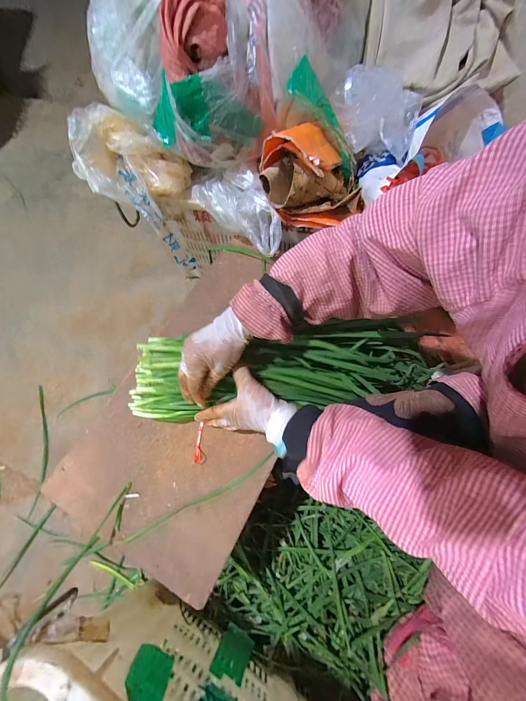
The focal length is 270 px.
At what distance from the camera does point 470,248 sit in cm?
23.9

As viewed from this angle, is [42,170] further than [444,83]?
Yes

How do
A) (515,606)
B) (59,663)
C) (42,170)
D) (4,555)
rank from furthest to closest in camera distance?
(42,170), (4,555), (59,663), (515,606)

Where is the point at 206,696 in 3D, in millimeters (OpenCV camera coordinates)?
(-72, 445, 352)

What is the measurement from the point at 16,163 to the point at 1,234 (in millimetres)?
428

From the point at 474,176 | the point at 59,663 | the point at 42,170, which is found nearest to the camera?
the point at 474,176

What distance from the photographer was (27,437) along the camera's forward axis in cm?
72.9

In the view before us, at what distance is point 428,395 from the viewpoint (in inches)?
14.02

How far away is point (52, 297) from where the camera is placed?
905 mm

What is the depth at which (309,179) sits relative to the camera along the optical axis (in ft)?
1.43

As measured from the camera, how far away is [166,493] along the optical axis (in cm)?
41.4

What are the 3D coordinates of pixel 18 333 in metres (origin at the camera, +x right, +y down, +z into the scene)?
(-0.774, -0.055, 0.867)

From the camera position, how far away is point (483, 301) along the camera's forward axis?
254 millimetres

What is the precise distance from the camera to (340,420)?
0.979 ft

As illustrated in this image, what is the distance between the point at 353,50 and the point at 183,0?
1.003 ft

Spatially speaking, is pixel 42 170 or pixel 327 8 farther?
pixel 42 170

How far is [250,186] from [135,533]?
60.3 centimetres

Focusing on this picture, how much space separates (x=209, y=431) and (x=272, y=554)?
306 millimetres

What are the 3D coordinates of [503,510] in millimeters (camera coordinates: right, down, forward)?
(171, 113, 195)

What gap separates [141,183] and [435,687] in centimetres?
100.4

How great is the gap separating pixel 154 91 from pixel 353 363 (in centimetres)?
56.2

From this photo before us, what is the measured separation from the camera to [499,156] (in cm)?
20.9

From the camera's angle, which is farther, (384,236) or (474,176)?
(384,236)
